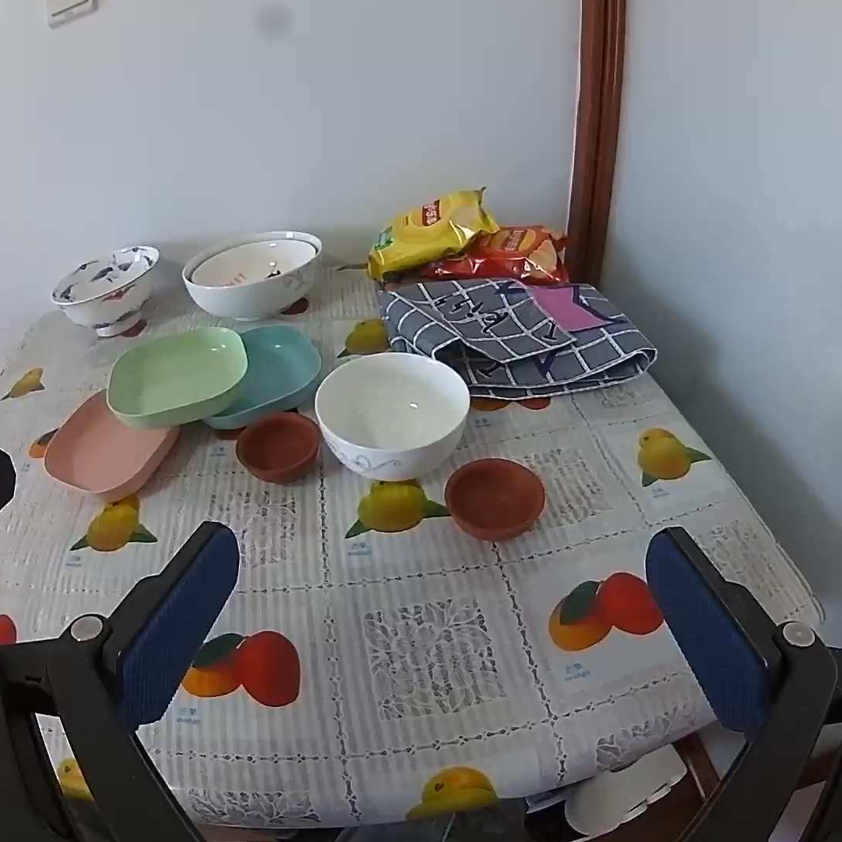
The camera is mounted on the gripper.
Q: I'm wondering whether the white bowl seen at (392, 413) is less wide than 6cm. (yes/no)
A: no
Q: From where this photo was taken, how far away is the white bowl seen at (392, 413)? Reply in plain English.
A: It's 41.5cm away.
